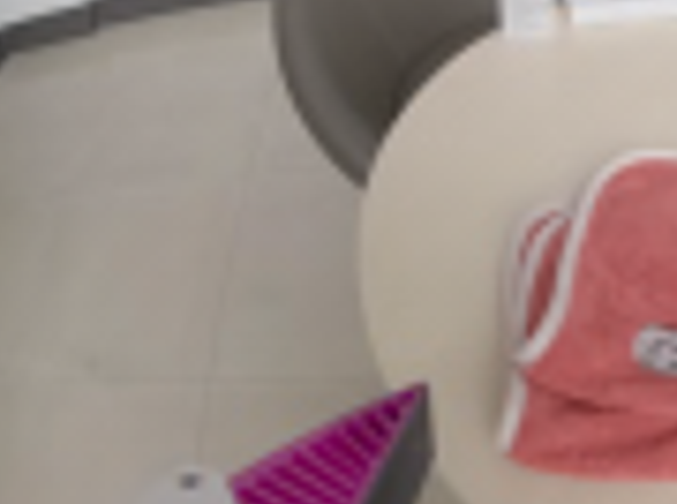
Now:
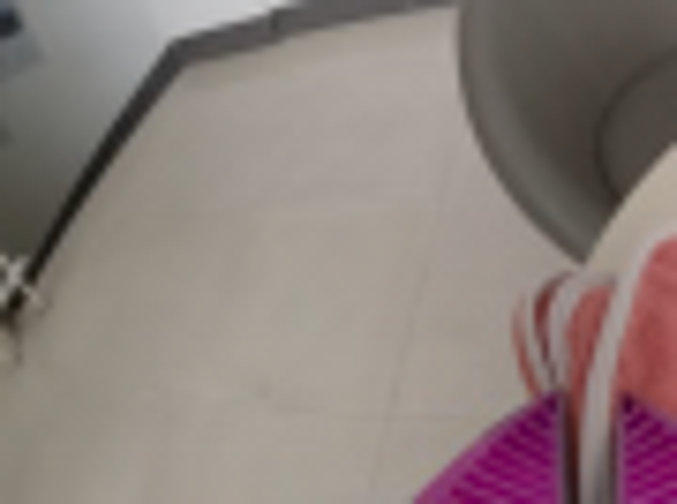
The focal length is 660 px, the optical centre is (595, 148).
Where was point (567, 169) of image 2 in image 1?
[368, 120]
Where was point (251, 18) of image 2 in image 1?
[71, 8]
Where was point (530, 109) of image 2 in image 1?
[335, 67]
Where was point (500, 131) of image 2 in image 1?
[308, 85]
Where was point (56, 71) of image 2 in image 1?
out of view
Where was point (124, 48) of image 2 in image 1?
out of view
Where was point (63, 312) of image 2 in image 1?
out of view
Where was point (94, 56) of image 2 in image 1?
out of view
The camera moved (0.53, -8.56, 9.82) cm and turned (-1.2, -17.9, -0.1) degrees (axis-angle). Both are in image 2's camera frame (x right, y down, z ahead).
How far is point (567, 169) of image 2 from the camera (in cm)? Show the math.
Same point in image 1: (368, 120)
Lens distortion: too large to triangulate
Depth ≈ 85.0 cm
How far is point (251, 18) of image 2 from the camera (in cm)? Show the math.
Same point in image 1: (71, 8)
Lens distortion: too large to triangulate
Depth ≈ 246.0 cm
